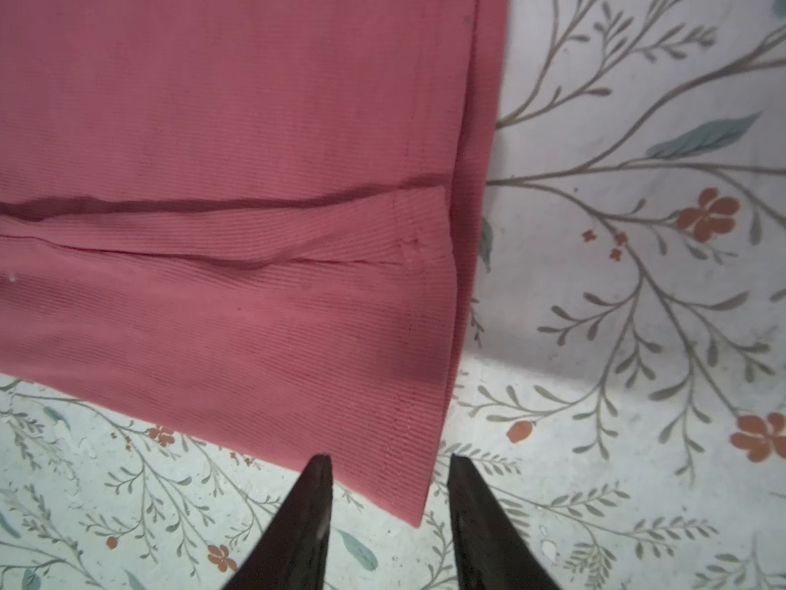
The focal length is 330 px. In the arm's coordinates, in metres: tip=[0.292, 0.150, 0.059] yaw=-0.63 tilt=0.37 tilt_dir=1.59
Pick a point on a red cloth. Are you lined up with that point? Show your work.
Red cloth: at (205, 175)
Where the gripper would land: (411, 402)
Gap right in the image ≈ -0.083 m
Gap up in the image ≈ 0.085 m
Image right, in the arm's axes = (cos(yaw), sin(yaw)) = (cos(-0.63), sin(-0.63)) = (0.808, -0.589)
Image up, in the arm's axes = (-sin(yaw), cos(yaw)) = (0.589, 0.808)
Move = gap right * image right + gap up * image up = -0.083 * (0.808, -0.589) + 0.085 * (0.589, 0.808) = (-0.017, 0.118) m
New position = tip + move = (0.292, 0.150) + (-0.017, 0.118) = (0.275, 0.268) m
Distance to move = sqrt((-0.017)^2 + 0.118^2) = 0.119 m
Lined up (within 0.02 m)? 0.119 >= 0.02, so no
